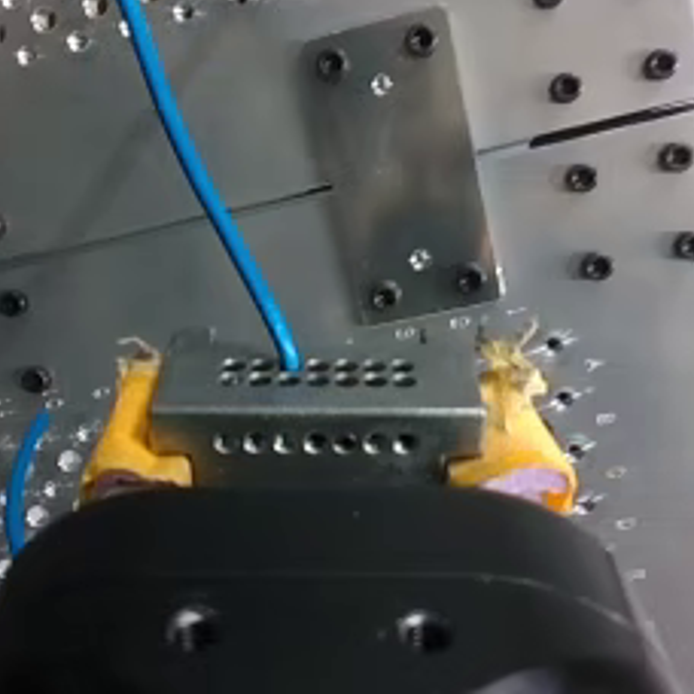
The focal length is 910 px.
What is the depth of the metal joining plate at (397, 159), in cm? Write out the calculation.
Actual size ≈ 10.3 cm
Edges: (367, 24), (425, 310)
Size in the image = √((425 - 367)² + (310 - 24)²) = 292 px
Distance from the camera = focal length × actual size / size in the image = 910 × 10.3 / 292 = 32.1 cm
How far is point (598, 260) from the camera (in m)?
0.326
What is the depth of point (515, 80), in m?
0.320
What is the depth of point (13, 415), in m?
0.373
